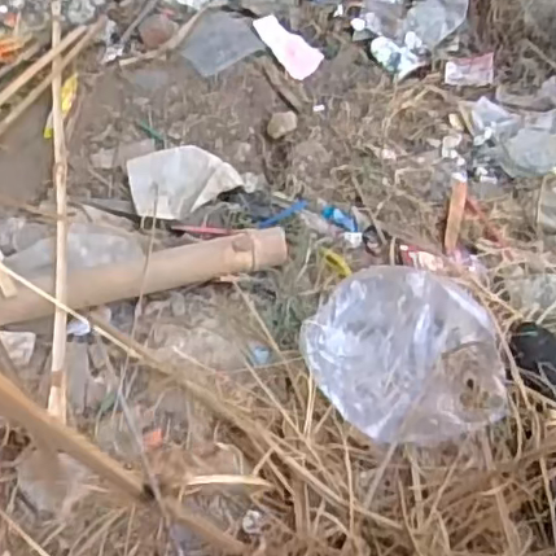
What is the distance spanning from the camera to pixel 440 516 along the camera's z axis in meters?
0.712

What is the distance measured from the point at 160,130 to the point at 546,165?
56.0cm

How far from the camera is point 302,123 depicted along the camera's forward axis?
110.6 cm

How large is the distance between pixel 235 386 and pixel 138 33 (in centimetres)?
66.8

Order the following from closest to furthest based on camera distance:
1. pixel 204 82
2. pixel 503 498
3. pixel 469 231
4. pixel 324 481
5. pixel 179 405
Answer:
pixel 503 498, pixel 324 481, pixel 179 405, pixel 469 231, pixel 204 82

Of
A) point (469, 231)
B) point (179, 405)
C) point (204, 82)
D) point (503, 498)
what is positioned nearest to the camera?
point (503, 498)

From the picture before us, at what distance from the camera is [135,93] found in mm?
1155

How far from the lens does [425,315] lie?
83.8 centimetres

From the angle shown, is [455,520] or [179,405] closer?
[455,520]

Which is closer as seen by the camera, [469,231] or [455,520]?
[455,520]

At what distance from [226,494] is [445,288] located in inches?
12.63

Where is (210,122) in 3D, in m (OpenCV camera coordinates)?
(-0.102, -0.236, 1.128)

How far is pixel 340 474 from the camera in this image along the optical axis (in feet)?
2.501

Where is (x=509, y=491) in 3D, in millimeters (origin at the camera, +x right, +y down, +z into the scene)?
(215, 198, 708)

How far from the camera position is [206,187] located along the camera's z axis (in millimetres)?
992

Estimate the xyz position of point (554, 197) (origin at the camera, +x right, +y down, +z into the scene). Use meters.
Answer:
(0.365, -0.107, 0.996)

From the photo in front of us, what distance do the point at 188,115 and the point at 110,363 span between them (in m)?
0.441

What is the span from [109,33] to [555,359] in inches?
33.45

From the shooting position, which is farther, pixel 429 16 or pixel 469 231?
pixel 429 16

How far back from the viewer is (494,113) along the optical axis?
1103 mm

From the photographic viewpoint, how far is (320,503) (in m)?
0.745

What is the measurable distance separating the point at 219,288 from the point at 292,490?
271 millimetres

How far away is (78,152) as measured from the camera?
108.6cm
